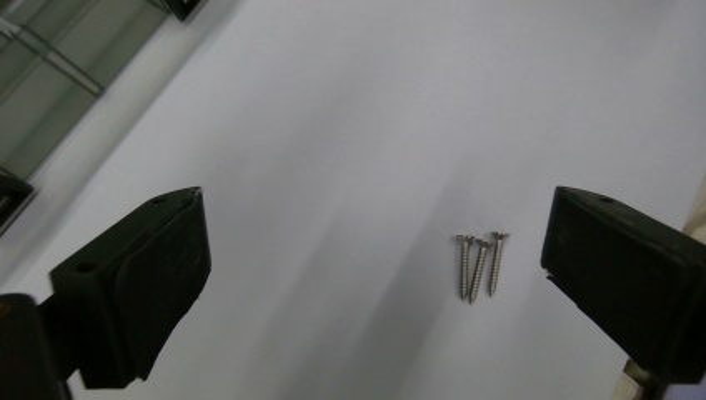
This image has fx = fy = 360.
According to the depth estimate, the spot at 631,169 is 151 millimeters from the camera.
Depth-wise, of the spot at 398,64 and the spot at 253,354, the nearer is the spot at 253,354.
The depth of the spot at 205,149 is 150 millimeters.
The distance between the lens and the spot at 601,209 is 79 millimeters.
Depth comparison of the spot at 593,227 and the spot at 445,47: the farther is the spot at 445,47.
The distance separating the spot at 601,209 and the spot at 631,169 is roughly 97 millimeters.
